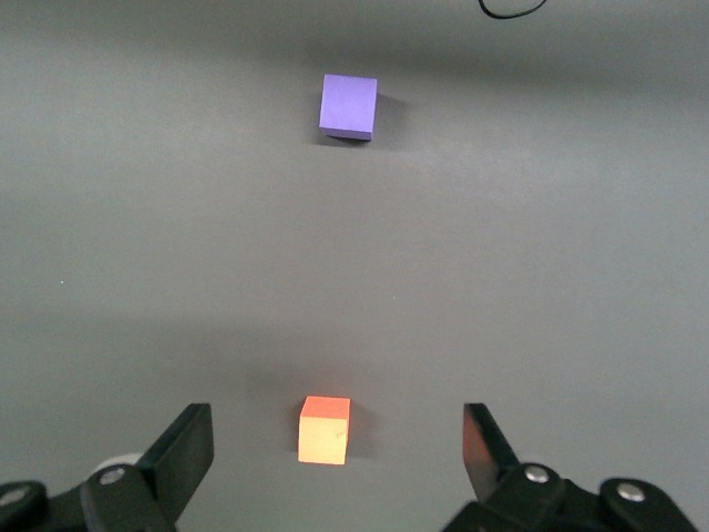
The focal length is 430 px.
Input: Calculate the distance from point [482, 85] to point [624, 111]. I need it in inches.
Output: around 7.2 in
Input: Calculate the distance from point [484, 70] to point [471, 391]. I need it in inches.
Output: around 16.7 in
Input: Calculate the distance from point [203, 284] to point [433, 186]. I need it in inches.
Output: around 13.3 in
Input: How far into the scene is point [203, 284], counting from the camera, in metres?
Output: around 0.586 m
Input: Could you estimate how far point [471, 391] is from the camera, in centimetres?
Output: around 58.9 cm
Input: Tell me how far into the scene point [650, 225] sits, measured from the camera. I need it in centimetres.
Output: around 55.5 cm
